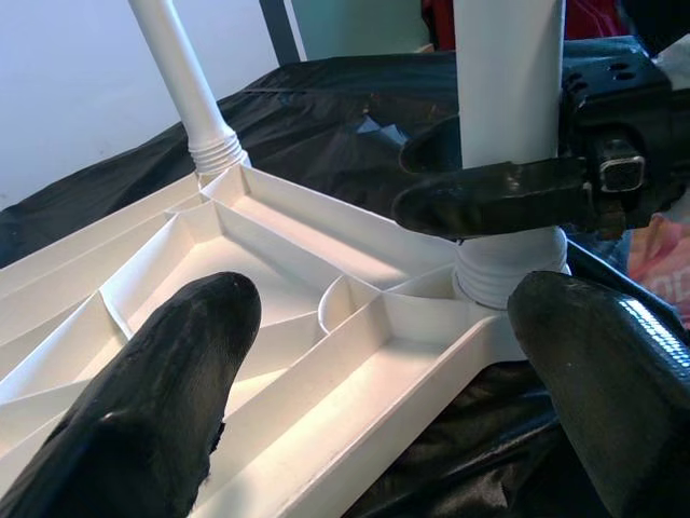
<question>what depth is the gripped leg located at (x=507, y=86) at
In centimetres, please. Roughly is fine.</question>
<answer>About 13 centimetres</answer>
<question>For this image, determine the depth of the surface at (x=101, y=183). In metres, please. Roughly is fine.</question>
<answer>About 0.49 metres</answer>
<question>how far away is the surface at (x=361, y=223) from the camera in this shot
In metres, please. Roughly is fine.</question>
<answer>About 0.25 metres</answer>
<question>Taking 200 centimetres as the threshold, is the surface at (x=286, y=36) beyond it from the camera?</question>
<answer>No</answer>
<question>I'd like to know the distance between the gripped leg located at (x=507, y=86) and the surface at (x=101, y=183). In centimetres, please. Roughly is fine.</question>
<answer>About 48 centimetres</answer>
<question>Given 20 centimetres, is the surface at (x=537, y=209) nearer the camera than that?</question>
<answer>Yes</answer>
